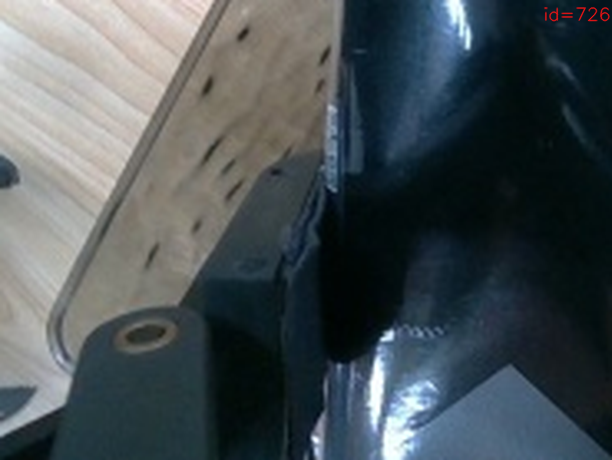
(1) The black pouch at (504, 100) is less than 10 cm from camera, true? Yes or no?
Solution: yes
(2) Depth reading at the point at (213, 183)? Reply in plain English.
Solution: It's about 22.0 cm away.
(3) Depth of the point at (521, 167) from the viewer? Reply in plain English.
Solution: The camera is 7.3 cm from the point at (521, 167).
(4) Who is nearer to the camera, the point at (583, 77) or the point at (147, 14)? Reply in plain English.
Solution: The point at (583, 77), it seems.
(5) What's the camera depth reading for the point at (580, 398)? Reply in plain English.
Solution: That's 7.4 cm.
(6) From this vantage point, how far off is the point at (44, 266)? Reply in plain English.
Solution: 30.1 cm.
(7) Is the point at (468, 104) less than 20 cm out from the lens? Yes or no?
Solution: yes
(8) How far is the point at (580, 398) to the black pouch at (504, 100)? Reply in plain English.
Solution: I get 3.3 cm.
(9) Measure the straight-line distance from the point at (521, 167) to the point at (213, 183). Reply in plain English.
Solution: It comes to 15.5 cm.
